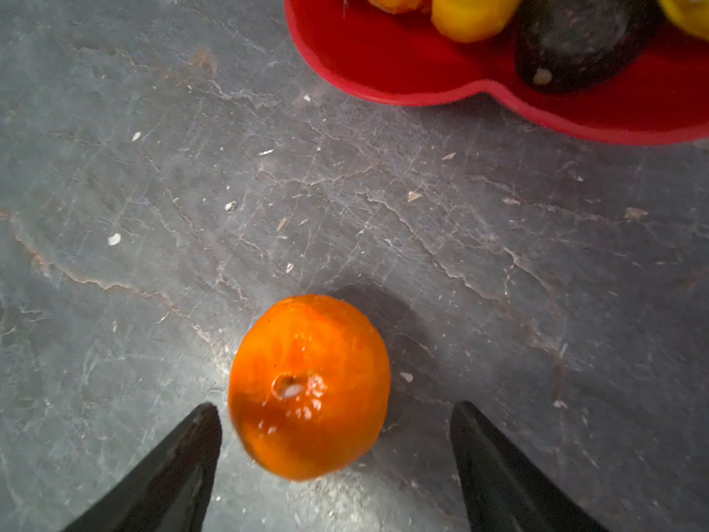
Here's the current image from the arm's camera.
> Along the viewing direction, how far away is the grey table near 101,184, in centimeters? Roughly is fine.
17
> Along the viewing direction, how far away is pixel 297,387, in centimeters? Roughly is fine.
9
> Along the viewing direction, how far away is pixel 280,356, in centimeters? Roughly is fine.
10
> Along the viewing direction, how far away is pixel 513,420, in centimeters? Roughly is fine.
12
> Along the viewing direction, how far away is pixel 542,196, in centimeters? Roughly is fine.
13
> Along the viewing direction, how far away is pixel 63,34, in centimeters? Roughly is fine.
19
